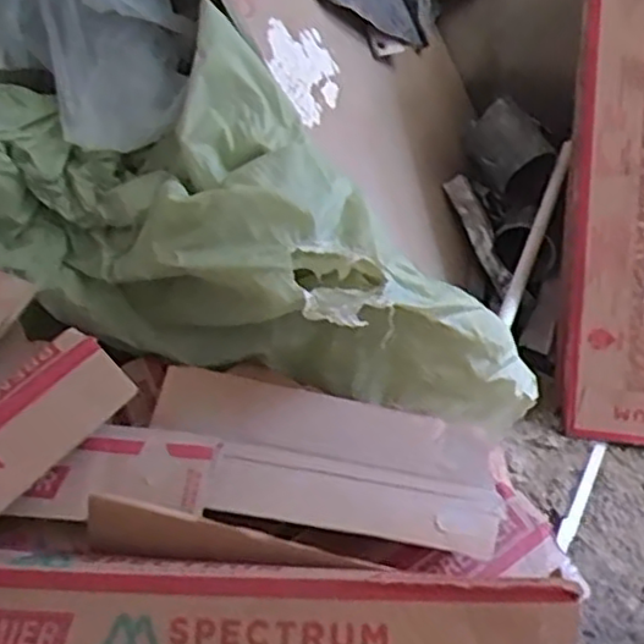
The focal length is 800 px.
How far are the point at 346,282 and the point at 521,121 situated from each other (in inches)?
21.21

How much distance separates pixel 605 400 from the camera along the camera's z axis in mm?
885

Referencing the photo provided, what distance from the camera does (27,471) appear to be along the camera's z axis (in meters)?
0.531

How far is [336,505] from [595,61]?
56.6cm

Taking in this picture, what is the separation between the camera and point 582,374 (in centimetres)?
88.8

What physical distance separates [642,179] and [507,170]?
0.245 m

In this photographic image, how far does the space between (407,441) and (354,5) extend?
565 millimetres

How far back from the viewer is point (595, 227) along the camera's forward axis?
33.94 inches

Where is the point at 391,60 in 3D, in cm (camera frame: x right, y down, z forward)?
(9.3, -34.8, 105.1)

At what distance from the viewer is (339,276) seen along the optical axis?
66.2 cm

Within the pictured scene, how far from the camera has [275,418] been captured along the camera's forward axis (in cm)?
66.1

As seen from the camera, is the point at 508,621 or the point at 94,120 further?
the point at 94,120

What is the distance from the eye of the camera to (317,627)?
45.7 cm

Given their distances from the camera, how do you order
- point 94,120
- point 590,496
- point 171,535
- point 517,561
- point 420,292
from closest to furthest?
point 171,535 → point 517,561 → point 420,292 → point 94,120 → point 590,496

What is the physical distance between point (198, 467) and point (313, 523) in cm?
8.8

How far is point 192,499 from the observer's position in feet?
1.782

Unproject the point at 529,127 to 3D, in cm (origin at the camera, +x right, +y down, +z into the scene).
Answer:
(28.3, -26.4, 107.5)

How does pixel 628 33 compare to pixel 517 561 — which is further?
pixel 628 33

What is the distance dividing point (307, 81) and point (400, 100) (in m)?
0.290

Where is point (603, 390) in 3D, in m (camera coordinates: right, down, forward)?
(0.311, 0.075, 0.884)

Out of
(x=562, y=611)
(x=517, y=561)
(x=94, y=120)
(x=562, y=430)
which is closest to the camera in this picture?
(x=562, y=611)

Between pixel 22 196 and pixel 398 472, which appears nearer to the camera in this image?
pixel 398 472

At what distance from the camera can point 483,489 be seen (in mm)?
633
